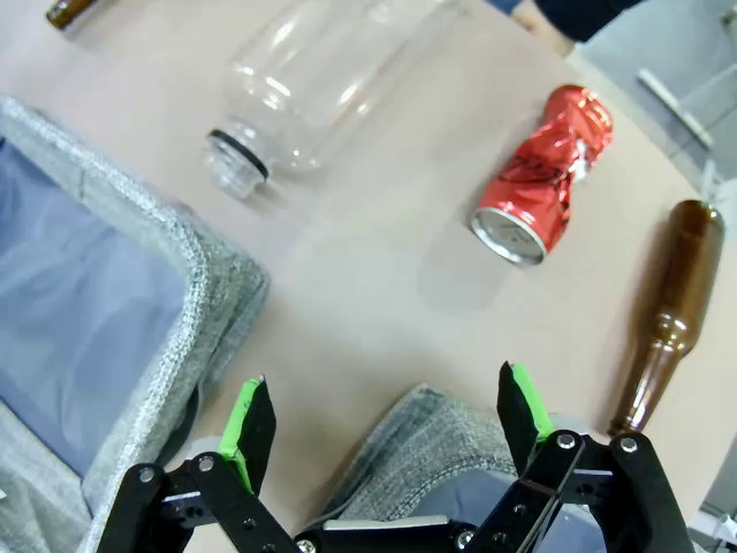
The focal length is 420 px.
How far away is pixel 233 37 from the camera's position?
25.6cm

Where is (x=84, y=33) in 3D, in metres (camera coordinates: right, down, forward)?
(-0.233, -0.206, 0.242)

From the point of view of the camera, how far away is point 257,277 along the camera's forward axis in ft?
0.780

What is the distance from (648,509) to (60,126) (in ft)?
1.217

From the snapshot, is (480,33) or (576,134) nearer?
(576,134)

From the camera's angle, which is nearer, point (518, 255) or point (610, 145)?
point (518, 255)

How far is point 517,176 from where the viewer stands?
0.235m

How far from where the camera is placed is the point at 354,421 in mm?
243

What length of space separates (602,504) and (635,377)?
20.2cm

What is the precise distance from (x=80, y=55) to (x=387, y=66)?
24.6cm

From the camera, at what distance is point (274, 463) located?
235mm

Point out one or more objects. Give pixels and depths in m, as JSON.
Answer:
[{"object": "dented red can", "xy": [541, 172], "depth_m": 0.232}]

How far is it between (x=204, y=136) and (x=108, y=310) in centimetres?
12.7

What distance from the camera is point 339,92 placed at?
0.856 ft

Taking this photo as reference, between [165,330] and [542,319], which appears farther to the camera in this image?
[542,319]

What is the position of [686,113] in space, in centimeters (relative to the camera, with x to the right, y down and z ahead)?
(118.2, -63.9, 114.7)

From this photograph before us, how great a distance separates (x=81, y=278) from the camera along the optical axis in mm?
228

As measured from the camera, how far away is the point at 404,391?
0.248m
